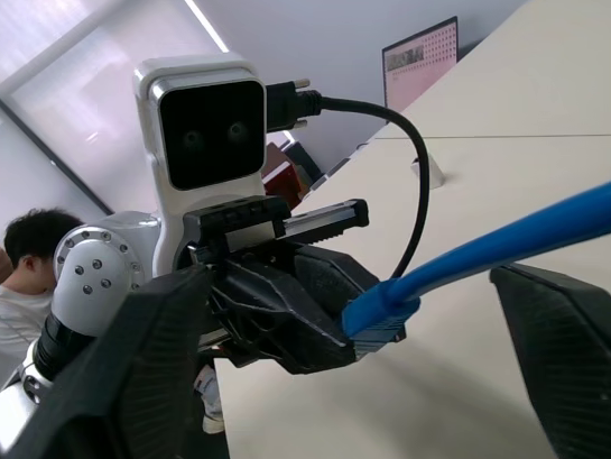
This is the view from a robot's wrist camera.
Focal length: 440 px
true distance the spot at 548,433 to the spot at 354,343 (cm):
4.2
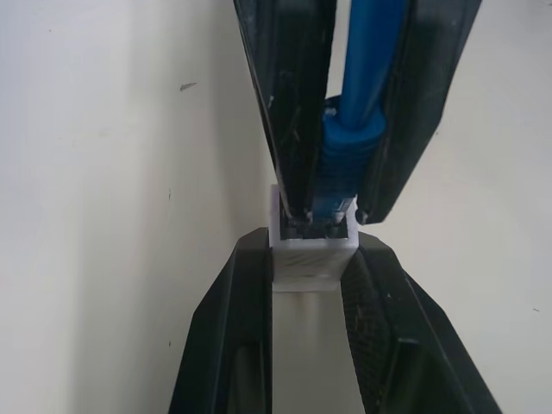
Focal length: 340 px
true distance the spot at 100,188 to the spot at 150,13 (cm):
8.6
